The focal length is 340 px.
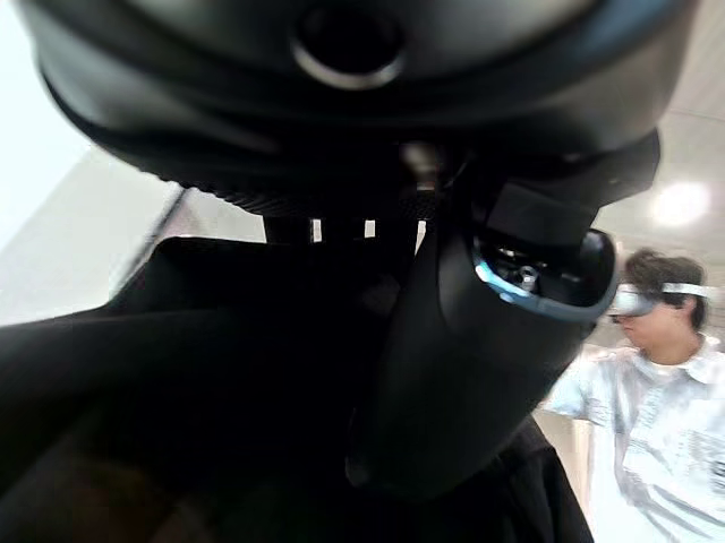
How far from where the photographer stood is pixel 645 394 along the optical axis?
1008mm

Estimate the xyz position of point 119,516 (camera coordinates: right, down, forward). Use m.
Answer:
(-0.063, 0.056, 0.082)

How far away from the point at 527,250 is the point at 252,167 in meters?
0.05

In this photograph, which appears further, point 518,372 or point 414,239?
point 414,239

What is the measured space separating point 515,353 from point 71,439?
0.11 meters

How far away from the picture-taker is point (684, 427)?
2.947 ft

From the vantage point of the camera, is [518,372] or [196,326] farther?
[196,326]

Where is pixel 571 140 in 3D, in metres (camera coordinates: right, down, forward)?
(0.028, -0.021, 0.050)

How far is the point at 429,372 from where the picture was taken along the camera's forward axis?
2.74 inches

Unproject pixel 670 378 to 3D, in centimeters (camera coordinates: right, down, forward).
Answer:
(81.5, 26.4, 96.4)

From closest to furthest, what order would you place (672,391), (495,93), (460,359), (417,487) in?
(495,93)
(460,359)
(417,487)
(672,391)

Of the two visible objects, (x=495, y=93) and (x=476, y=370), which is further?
(x=476, y=370)

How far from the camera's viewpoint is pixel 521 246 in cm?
6.2

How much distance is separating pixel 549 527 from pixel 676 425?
1148 mm

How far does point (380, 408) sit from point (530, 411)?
3.3 cm

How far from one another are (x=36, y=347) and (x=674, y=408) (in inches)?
49.84

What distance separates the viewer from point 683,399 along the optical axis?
921 millimetres

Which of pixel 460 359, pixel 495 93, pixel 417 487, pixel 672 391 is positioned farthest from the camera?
pixel 672 391

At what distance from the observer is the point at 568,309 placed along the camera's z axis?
5.8 centimetres

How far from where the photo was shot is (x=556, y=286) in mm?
60

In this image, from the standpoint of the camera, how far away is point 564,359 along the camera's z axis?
6.3 centimetres

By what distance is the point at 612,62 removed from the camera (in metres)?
0.04
